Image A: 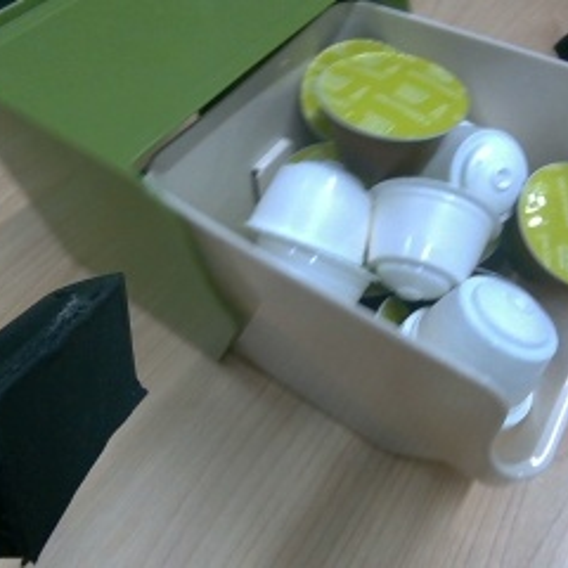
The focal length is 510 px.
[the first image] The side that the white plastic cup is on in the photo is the right.
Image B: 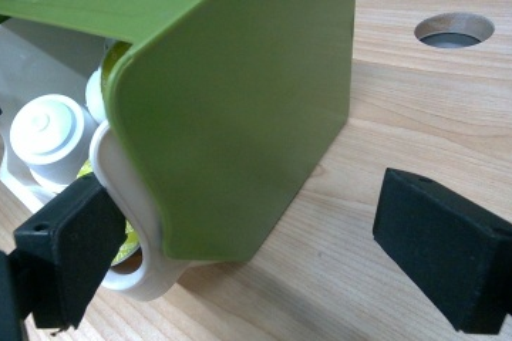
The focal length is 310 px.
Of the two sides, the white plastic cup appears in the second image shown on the left.
